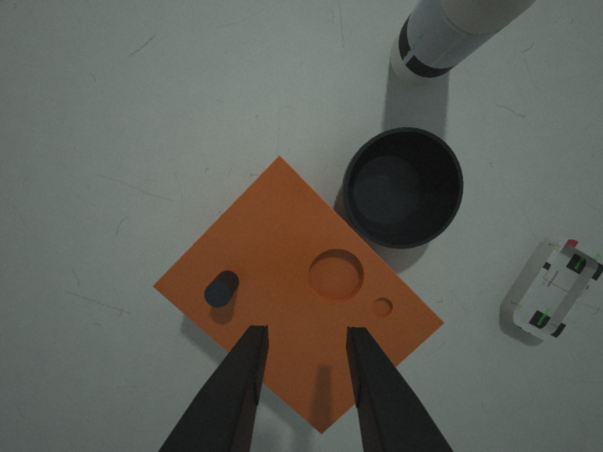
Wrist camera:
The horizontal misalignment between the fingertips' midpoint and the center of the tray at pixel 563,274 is 20 cm.
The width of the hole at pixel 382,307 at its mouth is 1 cm.
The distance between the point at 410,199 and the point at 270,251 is 12 cm.
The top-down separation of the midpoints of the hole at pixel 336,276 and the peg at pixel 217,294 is 6 cm.
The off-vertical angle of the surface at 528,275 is 0°.
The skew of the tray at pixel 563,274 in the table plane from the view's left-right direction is 62°.
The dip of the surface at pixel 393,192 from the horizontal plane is 0°.
